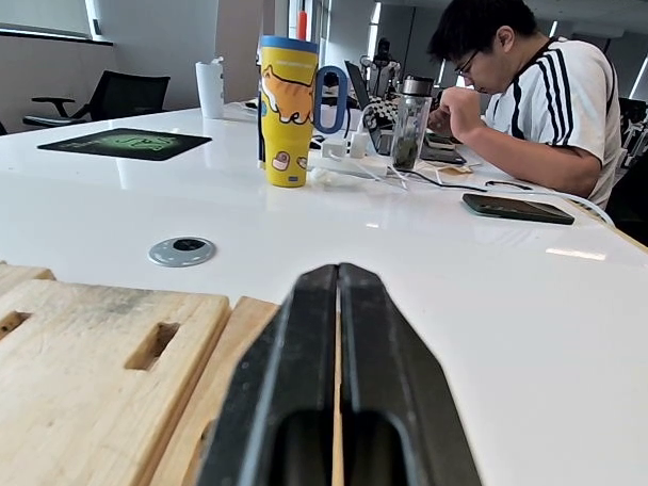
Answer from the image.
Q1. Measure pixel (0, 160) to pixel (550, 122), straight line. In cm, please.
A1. That's roughly 105.5 cm.

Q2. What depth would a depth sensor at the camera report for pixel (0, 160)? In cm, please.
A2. That's 53.1 cm.

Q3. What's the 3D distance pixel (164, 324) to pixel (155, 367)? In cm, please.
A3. That's roughly 3.3 cm.

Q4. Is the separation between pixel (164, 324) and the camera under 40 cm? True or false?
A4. true

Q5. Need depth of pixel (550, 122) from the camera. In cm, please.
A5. I'd say 73.6 cm.

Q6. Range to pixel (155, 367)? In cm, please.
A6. 16.0 cm from the camera.

